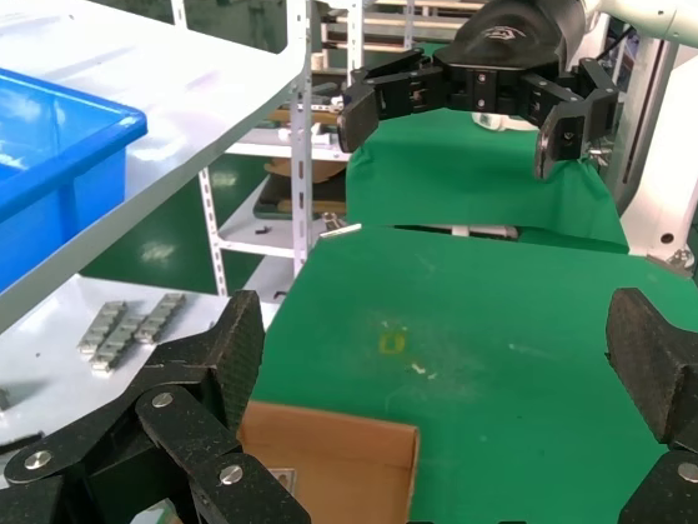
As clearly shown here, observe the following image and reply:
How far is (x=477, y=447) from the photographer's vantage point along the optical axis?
21.58 inches

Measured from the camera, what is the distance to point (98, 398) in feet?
2.523

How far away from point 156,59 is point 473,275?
515mm

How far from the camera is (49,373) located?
814mm

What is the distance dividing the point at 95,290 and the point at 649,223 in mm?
1805

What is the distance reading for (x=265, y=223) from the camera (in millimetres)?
1946

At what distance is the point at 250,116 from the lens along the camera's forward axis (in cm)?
58.2

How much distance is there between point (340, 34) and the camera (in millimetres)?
2537

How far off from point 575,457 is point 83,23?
802 mm

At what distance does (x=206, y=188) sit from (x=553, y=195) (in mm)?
1055

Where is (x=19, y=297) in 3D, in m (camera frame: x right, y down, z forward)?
(-0.182, 0.020, 0.316)

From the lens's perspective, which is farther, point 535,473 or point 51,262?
point 535,473

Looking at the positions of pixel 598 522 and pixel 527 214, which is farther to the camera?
pixel 527 214

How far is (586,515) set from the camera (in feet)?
1.576

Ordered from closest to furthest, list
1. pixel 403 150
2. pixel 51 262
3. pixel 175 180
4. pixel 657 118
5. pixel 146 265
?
1. pixel 51 262
2. pixel 175 180
3. pixel 403 150
4. pixel 657 118
5. pixel 146 265

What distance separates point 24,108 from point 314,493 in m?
0.392

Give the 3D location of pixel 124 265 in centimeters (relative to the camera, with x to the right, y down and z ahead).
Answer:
(-91.4, 1.6, 230.9)

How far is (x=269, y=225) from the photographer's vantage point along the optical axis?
1.936 metres

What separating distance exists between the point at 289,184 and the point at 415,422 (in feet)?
5.398

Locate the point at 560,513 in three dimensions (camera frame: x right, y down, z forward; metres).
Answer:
(0.196, 0.234, 0.484)

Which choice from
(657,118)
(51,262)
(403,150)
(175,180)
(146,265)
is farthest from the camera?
(146,265)

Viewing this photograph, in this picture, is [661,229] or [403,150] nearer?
[403,150]

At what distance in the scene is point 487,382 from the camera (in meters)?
0.625
